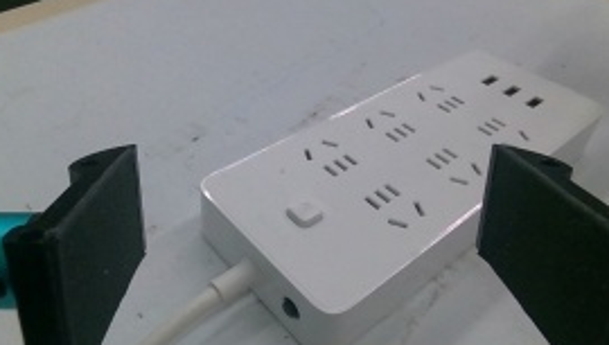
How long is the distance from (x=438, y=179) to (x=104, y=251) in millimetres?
168

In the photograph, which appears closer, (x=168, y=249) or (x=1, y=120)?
(x=168, y=249)

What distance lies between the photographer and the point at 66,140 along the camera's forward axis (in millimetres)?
268

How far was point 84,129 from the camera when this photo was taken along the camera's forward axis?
0.911 feet

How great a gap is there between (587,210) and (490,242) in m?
0.032

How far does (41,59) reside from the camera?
33.5 centimetres

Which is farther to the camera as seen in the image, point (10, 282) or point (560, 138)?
point (560, 138)

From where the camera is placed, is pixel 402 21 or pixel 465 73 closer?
pixel 465 73

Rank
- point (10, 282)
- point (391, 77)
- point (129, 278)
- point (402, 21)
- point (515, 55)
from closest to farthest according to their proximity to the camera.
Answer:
point (10, 282)
point (129, 278)
point (391, 77)
point (515, 55)
point (402, 21)

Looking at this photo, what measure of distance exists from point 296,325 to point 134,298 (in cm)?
6.8

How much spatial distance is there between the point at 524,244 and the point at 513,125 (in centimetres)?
18.2

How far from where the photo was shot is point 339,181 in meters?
0.215

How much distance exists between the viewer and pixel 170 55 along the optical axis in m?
0.352

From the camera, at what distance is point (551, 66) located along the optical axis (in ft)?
1.279

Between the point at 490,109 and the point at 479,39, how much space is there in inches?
6.70

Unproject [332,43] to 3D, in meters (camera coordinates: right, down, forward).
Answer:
(0.021, -0.101, 0.387)

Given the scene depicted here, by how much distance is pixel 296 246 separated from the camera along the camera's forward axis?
185 mm

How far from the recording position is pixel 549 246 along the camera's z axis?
0.089 meters

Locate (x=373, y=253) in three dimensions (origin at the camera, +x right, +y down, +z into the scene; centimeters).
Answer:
(2.5, 3.0, 18.6)

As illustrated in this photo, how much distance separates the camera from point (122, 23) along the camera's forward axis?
1.274 ft

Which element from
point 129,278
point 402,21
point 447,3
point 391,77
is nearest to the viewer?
point 129,278

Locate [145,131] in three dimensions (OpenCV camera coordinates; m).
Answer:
(-0.094, -0.024, 0.280)

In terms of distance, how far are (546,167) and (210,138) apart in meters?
0.212
